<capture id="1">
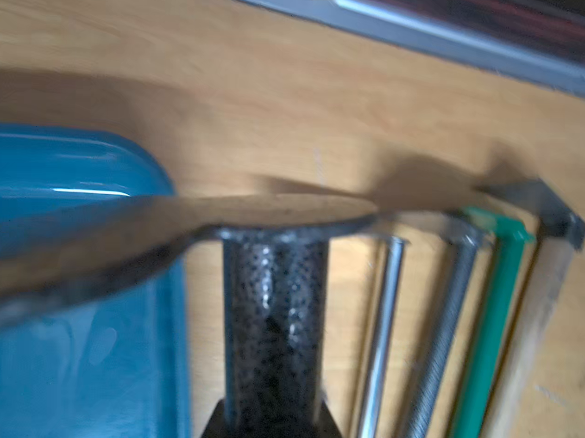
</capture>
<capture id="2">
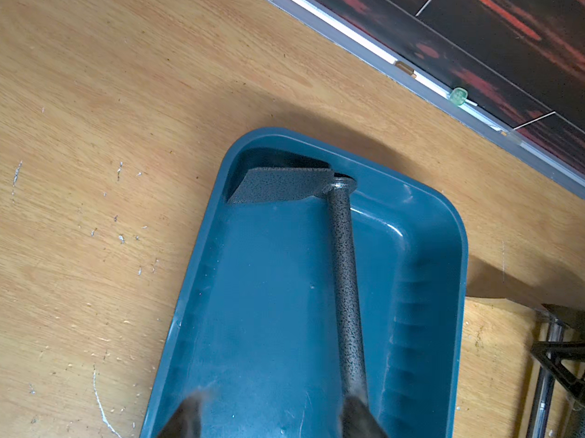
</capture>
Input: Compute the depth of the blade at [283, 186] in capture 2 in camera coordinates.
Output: 11.5 inches.
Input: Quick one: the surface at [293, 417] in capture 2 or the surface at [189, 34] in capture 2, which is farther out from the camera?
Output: The surface at [189, 34] in capture 2.
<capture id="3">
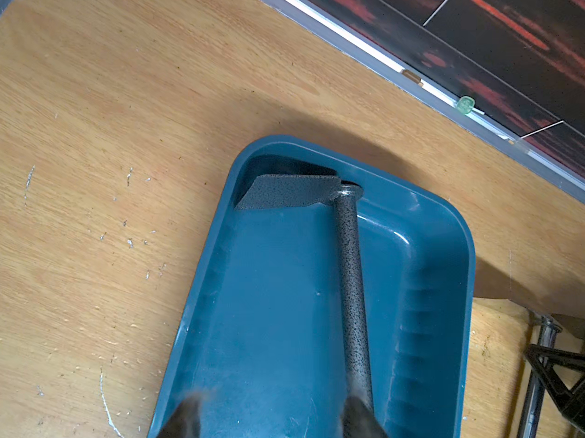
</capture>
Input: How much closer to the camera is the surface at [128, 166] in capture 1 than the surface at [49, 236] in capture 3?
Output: 2.6 inches.
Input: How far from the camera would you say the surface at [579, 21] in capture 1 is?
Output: 14.7 inches.
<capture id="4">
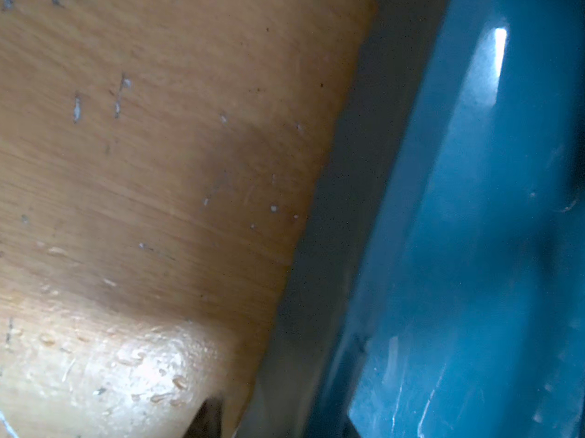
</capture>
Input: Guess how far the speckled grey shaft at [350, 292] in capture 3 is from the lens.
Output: 11.8 inches.
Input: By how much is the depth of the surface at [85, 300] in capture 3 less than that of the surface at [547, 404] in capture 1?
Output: 4.5 inches.
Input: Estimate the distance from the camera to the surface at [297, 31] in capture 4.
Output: 4.5 inches.
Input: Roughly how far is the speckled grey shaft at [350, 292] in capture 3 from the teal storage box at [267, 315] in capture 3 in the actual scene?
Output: 3.3 inches.
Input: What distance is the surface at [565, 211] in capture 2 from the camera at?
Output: 19.6 inches.
